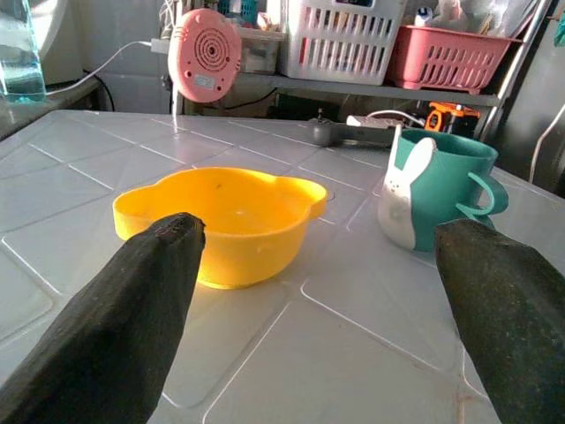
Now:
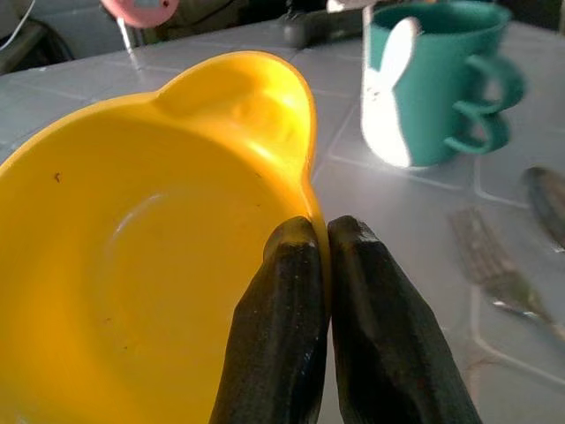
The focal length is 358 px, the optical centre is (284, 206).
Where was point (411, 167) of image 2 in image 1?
[414, 250]
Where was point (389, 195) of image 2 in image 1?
[395, 267]
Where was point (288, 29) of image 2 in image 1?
[317, 130]
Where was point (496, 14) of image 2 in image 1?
[489, 149]
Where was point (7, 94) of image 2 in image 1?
[65, 125]
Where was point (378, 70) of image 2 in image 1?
[401, 169]
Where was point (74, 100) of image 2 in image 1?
[125, 142]
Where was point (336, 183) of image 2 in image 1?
[352, 250]
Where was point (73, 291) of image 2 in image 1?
hidden
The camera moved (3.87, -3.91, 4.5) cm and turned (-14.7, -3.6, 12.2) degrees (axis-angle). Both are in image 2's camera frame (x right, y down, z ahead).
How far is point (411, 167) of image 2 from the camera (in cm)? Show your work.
Same point in image 1: (414, 250)
Lens distortion: small
Without the rotation = (414, 250) rotated by (14.7, 3.6, -12.2) degrees = (438, 126)
Parallax in y = 126 − 167 = -41 px
Pixels from centre = 126 − 206 = -80 px
Depth = (focal length × move down − pixels from centre × move ahead) ÷ parallax = (358 × (-3.91) − (-80) × 4.5) ÷ (-41) = (-1399.78 − (-360)) ÷ (-41) = -1039.78 ÷ (-41) = 25.4 cm
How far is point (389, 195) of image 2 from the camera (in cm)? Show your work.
Same point in image 1: (395, 267)
Lens distortion: small
Without the rotation = (395, 267) rotated by (14.7, 3.6, -12.2) degrees = (421, 148)
Parallax in y = 148 − 195 = -47 px
Pixels from centre = 148 − 206 = -58 px
Depth = (focal length × move down − pixels from centre × move ahead) ÷ parallax = (358 × (-3.91) − (-58) × 4.5) ÷ (-47) = (-1399.78 − (-261)) ÷ (-47) = -1138.78 ÷ (-47) = 24.2 cm
